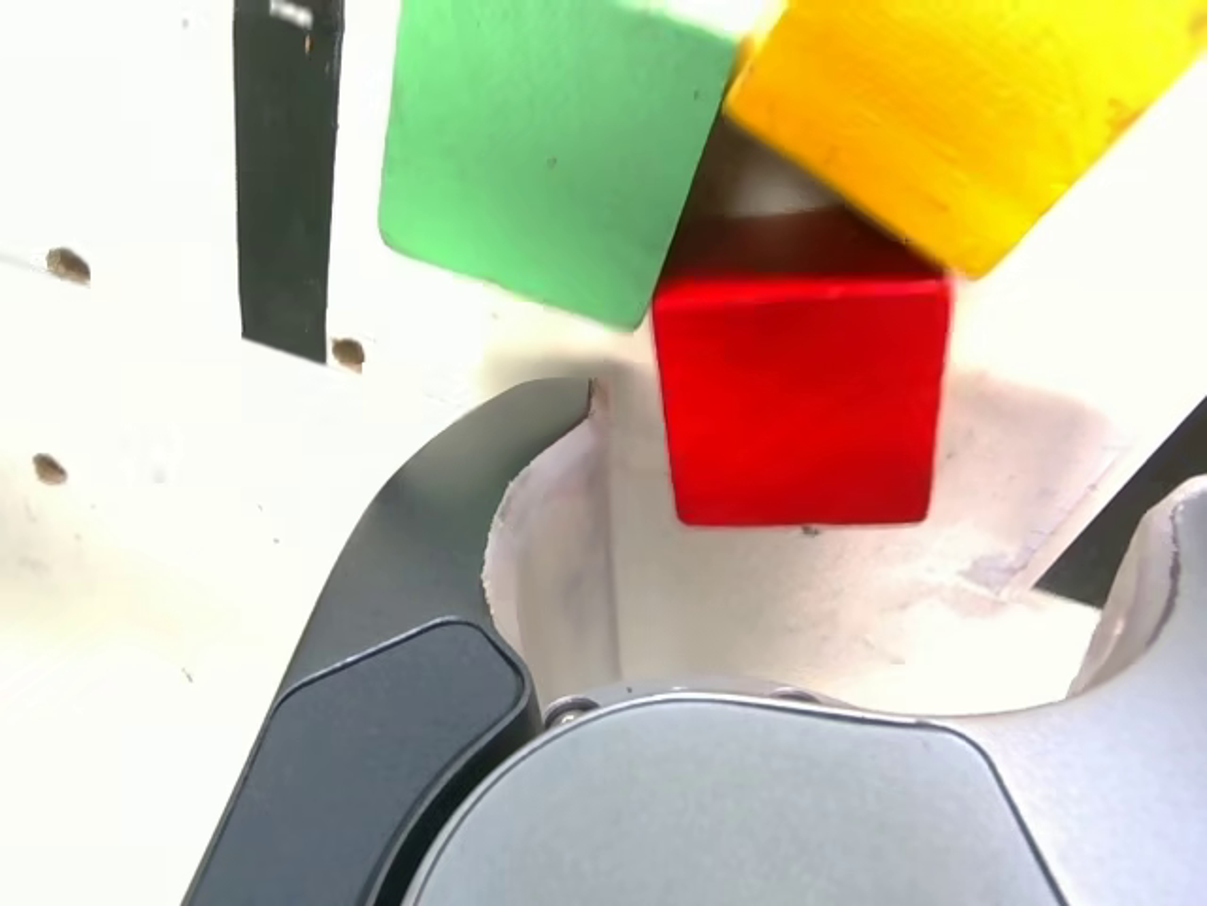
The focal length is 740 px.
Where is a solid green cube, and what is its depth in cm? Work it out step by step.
Location: (545, 140)
Edges: (395, 84), (689, 182)
Apparent size = sqrt((689 - 395)**2 + (182 - 84)**2) = 310 px
Physical size ~ 3.9 cm
Distance from the camera = focal length * physical size / apparent size = 740 * 3.9 / 310 = 9.3 cm
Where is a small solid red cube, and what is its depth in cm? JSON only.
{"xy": [804, 395], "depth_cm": 10.7}
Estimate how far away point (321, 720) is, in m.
0.068
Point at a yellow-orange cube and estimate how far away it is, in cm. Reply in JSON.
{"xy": [943, 104], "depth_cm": 8.2}
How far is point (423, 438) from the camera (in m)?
0.173
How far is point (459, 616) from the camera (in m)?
0.076
